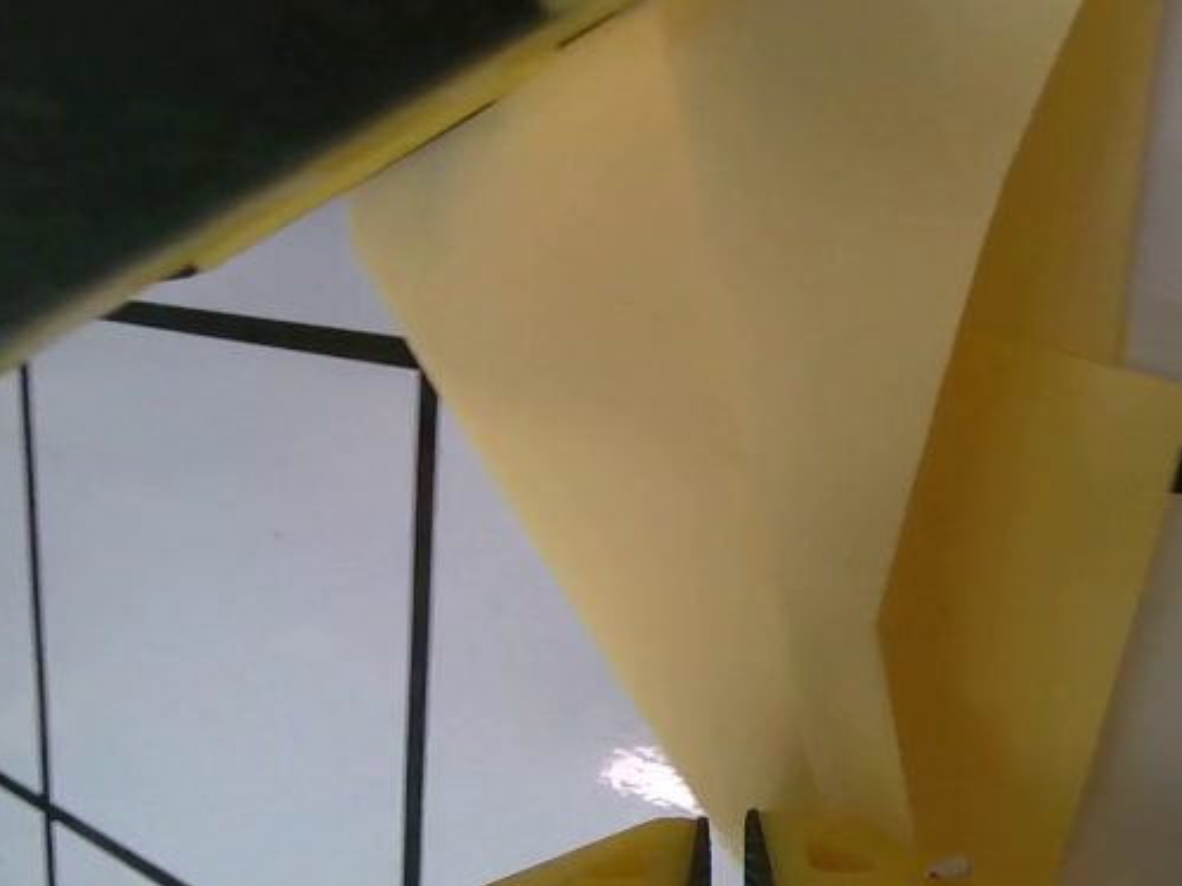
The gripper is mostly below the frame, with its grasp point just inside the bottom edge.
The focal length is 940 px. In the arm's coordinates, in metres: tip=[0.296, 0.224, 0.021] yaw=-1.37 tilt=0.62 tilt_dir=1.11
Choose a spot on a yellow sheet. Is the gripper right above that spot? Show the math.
Yellow sheet: pixel (679, 279)
Spot straight below the gripper: (779, 821)
Error right in the picture ≈ -0.009 m
Error up in the picture ≈ 0.059 m
Picture right, in the arm's axes = (cos(yaw), sin(yaw)) = (cos(-1.37), sin(-1.37)) = (0.199, -0.980)
Picture up, in the arm's axes = (-sin(yaw), cos(yaw)) = (0.980, 0.199)
Move = error right × picture right + error up × picture up = -0.009 × (0.199, -0.980) + 0.059 × (0.980, 0.199) = (0.056, 0.021) m
Goal = tip + move = (0.296, 0.224) + (0.056, 0.021) = (0.352, 0.245) m
Distance to move = √(0.056² + 0.021²) = 0.060 m
Lined up (within 0.02 m)? 0.060 ≥ 0.02, so no
